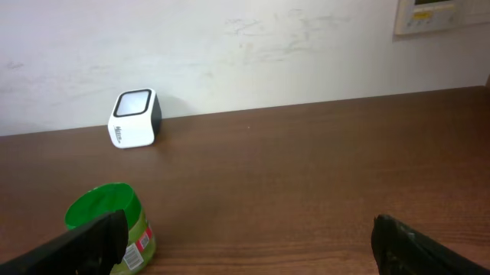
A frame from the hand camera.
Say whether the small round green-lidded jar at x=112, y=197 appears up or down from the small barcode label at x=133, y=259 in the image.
up
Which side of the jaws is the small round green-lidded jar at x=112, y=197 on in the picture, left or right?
left
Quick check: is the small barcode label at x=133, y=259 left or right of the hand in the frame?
left
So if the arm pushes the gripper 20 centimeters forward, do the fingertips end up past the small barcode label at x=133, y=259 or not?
yes
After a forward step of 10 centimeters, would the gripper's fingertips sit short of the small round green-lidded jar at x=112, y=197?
yes
